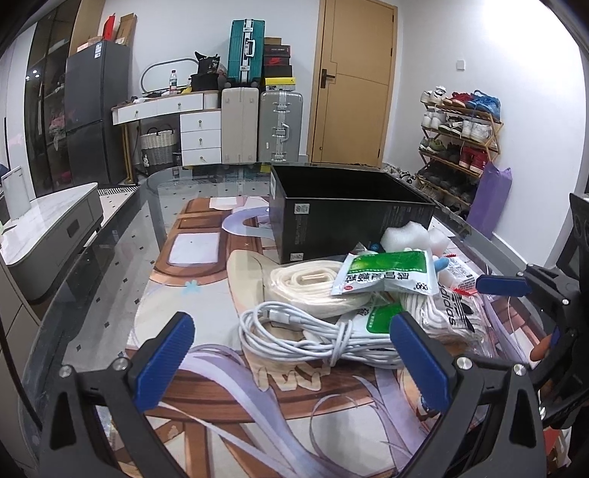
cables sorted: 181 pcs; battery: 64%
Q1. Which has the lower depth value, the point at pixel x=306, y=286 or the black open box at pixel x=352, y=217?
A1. point at pixel x=306, y=286

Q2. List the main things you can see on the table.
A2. Open black box, bundled pale cables, green-and-white packet, printed mat

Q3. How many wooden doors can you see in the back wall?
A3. There is one wooden door.

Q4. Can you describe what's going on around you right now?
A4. I'm looking across a glass-topped table with a colourful printed surface, where bundles of pale cable, some small packets and an open black box are gathered. Behind it is a room with a wooden door, stacked suitcases, a white desk with drawers and a rack full of shoes. Black gripper parts with blue pads show at the edges of my view.

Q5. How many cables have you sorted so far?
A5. 181 pcs

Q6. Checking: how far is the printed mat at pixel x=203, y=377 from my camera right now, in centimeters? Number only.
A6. 12.3

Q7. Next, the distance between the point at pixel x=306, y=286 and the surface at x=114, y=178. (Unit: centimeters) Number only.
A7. 229.5

